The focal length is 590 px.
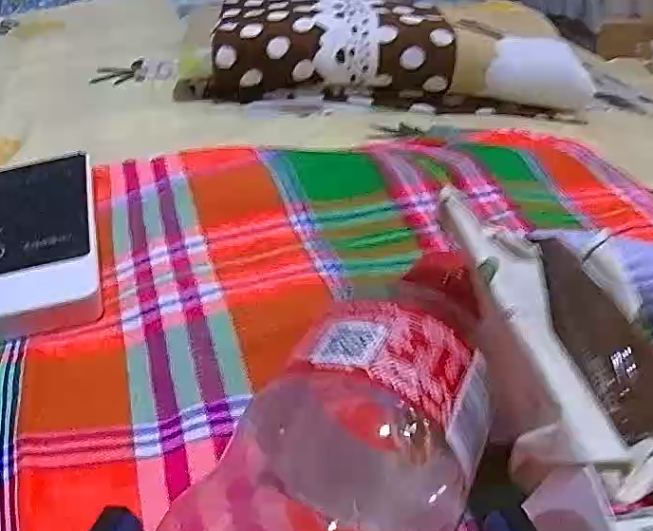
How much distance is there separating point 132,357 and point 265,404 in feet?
0.311

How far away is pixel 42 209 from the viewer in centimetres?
26.7

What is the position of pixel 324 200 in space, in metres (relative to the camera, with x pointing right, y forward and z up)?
(-0.001, 0.285, 0.032)

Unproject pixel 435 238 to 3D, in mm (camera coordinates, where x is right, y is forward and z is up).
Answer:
(51, 273, 13)

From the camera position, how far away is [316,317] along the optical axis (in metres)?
0.223

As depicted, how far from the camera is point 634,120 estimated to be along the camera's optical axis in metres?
0.769

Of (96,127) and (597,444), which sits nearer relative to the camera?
(597,444)

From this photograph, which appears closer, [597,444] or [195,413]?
[597,444]

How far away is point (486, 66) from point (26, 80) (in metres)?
0.614

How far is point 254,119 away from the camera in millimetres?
613

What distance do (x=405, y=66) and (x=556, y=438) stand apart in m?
0.594

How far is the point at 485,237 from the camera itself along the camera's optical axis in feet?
0.490

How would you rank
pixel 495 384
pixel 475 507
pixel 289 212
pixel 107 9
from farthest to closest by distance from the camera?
1. pixel 107 9
2. pixel 289 212
3. pixel 475 507
4. pixel 495 384

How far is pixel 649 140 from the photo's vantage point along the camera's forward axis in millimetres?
701

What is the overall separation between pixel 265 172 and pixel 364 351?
0.614ft

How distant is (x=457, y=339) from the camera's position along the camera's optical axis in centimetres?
14.1

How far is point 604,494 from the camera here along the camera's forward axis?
0.106 meters

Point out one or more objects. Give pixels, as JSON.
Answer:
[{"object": "clear plastic bottle", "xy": [325, 502]}]
